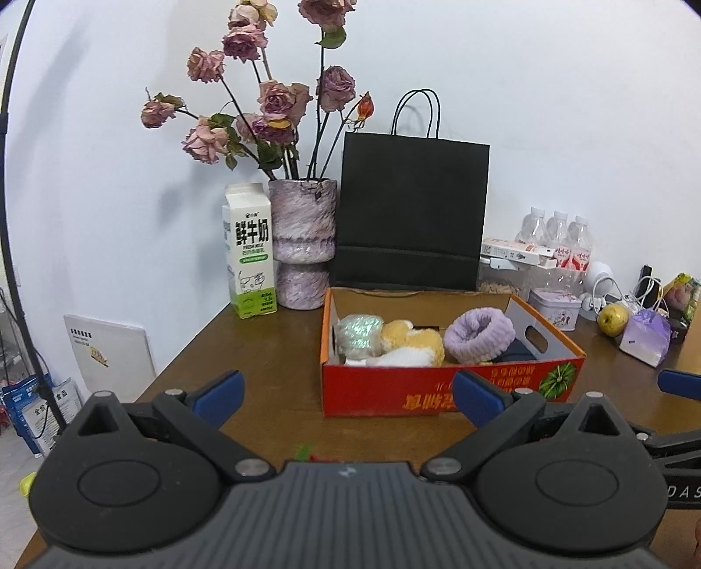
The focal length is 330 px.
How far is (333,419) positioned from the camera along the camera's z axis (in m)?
0.341

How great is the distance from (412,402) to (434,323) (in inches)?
9.54

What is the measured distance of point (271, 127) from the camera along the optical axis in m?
0.420

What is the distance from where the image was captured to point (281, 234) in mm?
557

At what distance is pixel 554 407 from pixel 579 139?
29.86 inches

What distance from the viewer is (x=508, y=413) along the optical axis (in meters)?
0.080

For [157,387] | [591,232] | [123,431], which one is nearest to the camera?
[123,431]

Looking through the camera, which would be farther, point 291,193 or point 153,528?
point 291,193

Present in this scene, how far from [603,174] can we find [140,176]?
3.702ft

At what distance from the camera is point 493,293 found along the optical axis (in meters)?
0.538

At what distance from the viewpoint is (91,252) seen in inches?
29.27

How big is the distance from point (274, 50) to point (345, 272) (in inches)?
20.00

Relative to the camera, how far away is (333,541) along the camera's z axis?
0.132 feet

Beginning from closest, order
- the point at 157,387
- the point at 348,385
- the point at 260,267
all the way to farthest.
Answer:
the point at 348,385 → the point at 157,387 → the point at 260,267

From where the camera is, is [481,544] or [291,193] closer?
[481,544]

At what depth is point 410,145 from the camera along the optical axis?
50.9 cm

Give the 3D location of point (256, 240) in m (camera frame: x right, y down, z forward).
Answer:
(-0.158, -0.088, 0.539)

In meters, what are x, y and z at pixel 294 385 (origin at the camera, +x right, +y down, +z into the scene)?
(-0.068, 0.118, 0.397)

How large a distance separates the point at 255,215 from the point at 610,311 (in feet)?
2.337

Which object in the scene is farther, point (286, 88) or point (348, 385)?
point (286, 88)

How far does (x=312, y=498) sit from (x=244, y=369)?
0.402 meters

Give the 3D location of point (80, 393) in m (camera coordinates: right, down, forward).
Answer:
(-1.111, 0.422, 0.965)

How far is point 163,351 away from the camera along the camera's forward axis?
832 millimetres
